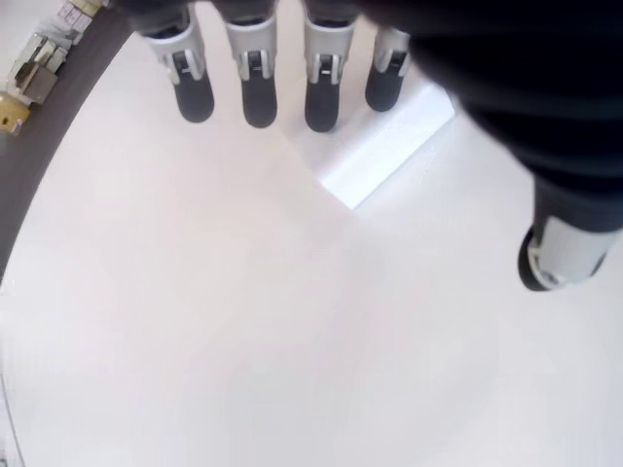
<question>What's the distance to the surface at 423,146 from the camera position? A rough figure will do. Tell me briefly.</question>
<answer>Looks like 0.17 metres.</answer>
<question>Would the surface at 341,216 be more than 0.1 metres from the camera in this shot? (yes/no)</question>
<answer>Yes.</answer>
<question>What distance separates the surface at 423,146 from the surface at 341,216? A rough figure will do. Tell me briefly.</question>
<answer>Looks like 0.05 metres.</answer>
